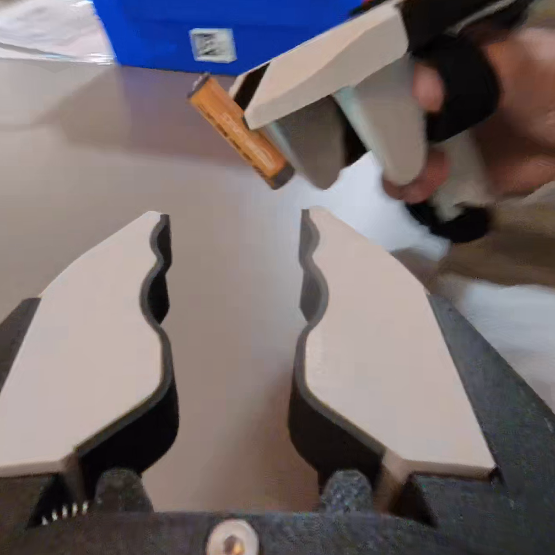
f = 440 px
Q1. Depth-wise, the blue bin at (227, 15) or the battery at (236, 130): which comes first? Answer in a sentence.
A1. It's the battery.

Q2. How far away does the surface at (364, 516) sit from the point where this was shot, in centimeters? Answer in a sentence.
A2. The camera is 5.7 centimetres from the surface at (364, 516).

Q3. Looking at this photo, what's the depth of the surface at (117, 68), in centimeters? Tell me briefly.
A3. About 46.3 centimetres.

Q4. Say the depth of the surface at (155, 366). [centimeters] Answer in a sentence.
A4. It's about 7.7 centimetres away.

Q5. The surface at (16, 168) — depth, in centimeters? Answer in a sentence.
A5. It's roughly 33.4 centimetres from the lens.

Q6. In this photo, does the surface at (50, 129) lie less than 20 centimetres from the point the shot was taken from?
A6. no

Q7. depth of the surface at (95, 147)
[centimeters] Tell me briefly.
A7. Estimated at 35.2 centimetres.

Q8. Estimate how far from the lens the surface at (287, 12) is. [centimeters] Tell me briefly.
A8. Roughly 35.9 centimetres from the viewpoint.

